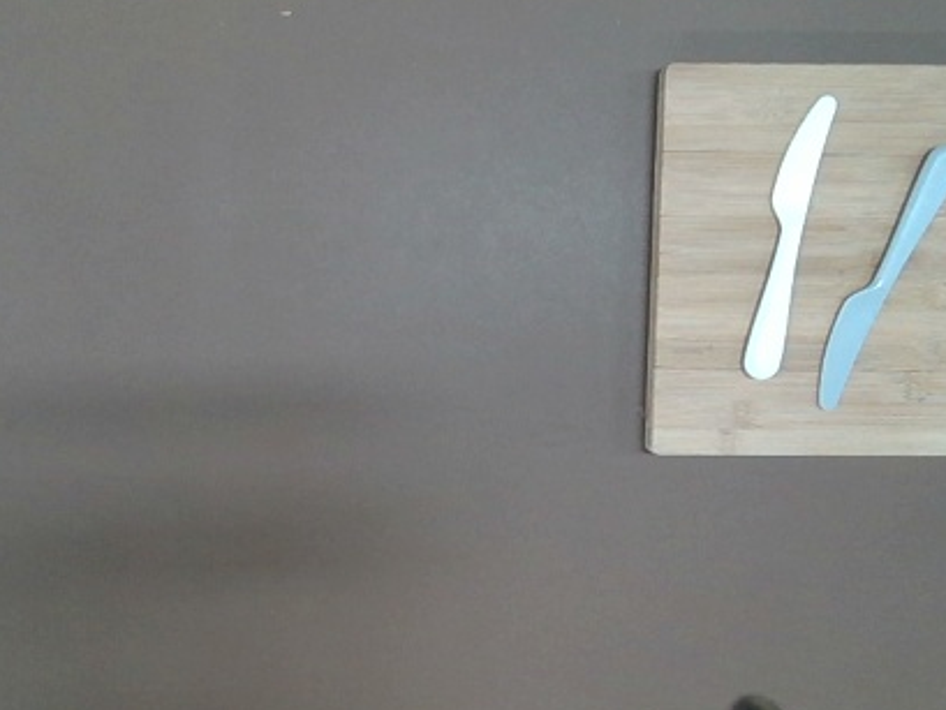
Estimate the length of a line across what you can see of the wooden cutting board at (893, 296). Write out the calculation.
Physical size ≈ 23.5 cm
Endpoints: (892, 451), (895, 65)
Size in pixels = sqrt((895 - 892)^2 + (451 - 65)^2) = 386 px
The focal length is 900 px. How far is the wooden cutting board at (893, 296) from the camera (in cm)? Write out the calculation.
Distance from the camera = focal length * physical size / size in pixels = 900 * 23.5 / 386 = 54.8 cm
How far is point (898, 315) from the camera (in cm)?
55.1
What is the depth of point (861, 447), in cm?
56.3
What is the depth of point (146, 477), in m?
0.578
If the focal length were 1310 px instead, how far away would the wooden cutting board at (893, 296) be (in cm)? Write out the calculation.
Distance from the camera = focal length * physical size / size in pixels = 1310 * 23.5 / 386 = 79.8 cm
